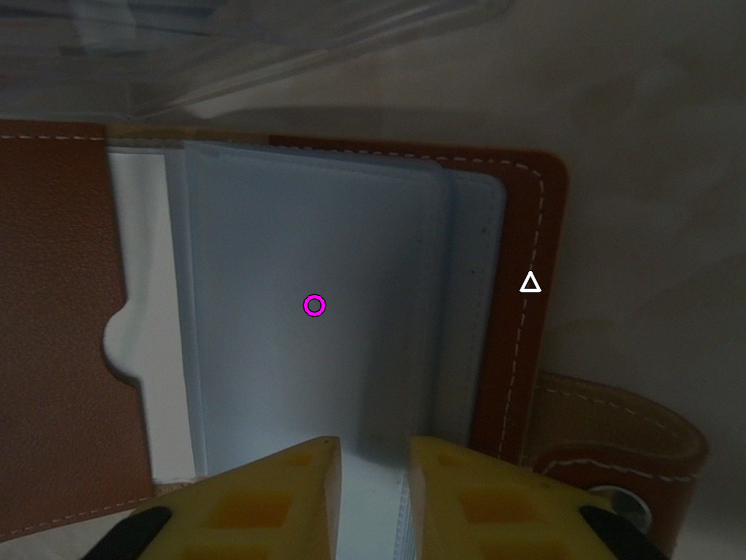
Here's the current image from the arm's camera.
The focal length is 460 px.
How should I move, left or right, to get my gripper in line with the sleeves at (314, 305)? Left
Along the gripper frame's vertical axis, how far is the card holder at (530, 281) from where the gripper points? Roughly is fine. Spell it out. Up by thirty-eight millimetres
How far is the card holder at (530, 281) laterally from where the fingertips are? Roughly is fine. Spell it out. Right by twenty-seven millimetres
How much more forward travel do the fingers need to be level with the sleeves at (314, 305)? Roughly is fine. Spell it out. Fifteen millimetres
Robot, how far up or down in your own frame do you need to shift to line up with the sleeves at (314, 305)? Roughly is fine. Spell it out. Up by twenty-eight millimetres
